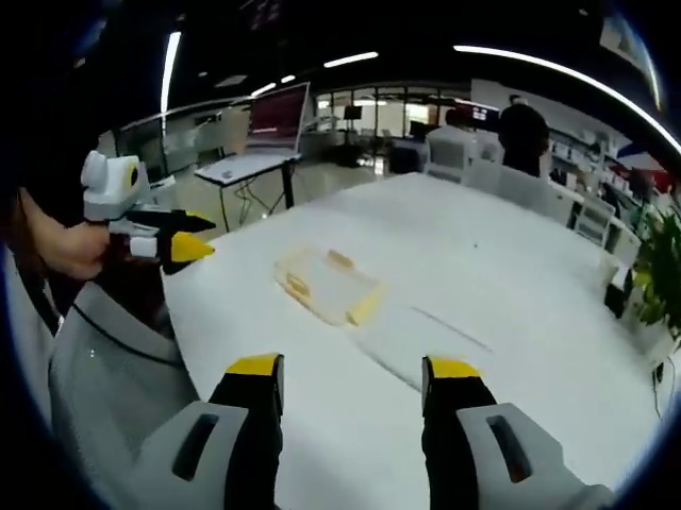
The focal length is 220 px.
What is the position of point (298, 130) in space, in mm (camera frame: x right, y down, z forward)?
(-151, -386, 586)

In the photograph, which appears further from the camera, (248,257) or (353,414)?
(248,257)

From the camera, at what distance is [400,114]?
4.535m

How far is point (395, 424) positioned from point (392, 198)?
2.230 ft

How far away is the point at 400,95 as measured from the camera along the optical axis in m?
4.344

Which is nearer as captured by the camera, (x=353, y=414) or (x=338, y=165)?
(x=353, y=414)

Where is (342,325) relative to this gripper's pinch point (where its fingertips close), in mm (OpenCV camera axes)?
(-21, 37, 173)

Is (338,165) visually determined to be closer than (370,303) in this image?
No

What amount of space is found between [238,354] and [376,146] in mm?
5275

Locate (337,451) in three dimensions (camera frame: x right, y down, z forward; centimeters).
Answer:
(-1.1, 18.8, 16.1)

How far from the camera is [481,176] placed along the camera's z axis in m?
0.931

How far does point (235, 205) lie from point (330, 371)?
961mm

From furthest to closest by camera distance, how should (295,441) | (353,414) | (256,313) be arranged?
1. (256,313)
2. (353,414)
3. (295,441)

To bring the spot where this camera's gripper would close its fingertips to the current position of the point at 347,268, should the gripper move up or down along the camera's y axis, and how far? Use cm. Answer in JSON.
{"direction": "up", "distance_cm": 3.8}

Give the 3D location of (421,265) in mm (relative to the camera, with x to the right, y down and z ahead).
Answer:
(140, 12, 418)

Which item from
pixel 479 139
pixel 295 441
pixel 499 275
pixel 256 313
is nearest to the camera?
pixel 295 441

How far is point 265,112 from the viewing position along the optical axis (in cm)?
67.2

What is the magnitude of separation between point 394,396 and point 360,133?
5.692 meters

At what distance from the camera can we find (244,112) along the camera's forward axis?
4.620m

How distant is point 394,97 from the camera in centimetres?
441.2

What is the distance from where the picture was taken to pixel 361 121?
4.822m

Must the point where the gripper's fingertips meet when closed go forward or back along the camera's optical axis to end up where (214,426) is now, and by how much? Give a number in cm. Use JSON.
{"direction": "back", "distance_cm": 8.0}

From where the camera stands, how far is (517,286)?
14.02 inches

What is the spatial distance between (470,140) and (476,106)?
126.8cm

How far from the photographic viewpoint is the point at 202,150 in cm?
420.8

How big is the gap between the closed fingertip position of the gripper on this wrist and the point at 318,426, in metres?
0.137

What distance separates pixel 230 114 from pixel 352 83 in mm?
3258
